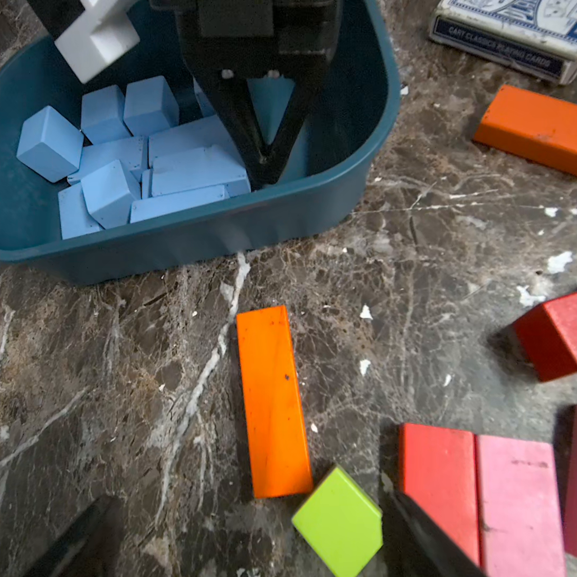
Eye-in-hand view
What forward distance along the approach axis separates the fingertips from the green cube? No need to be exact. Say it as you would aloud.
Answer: Three centimetres
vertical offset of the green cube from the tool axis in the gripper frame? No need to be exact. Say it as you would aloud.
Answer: Down by five centimetres
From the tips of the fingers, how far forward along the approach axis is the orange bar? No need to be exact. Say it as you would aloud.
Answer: Eight centimetres
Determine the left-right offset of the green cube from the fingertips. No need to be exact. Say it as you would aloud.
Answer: Right by four centimetres
